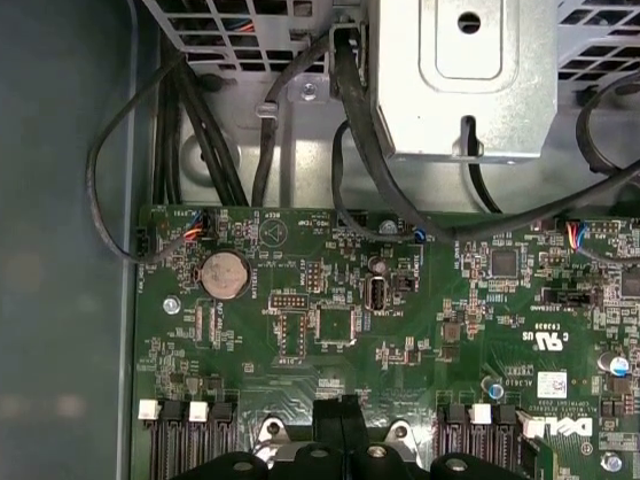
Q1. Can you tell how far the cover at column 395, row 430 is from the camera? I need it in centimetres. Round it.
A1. 20 cm.

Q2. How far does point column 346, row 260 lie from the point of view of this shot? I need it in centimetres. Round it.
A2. 20 cm.

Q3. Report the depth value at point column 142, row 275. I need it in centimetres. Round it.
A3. 20 cm.

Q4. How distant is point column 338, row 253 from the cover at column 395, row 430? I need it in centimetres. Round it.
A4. 8 cm.

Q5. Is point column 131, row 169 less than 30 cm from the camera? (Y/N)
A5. Y.

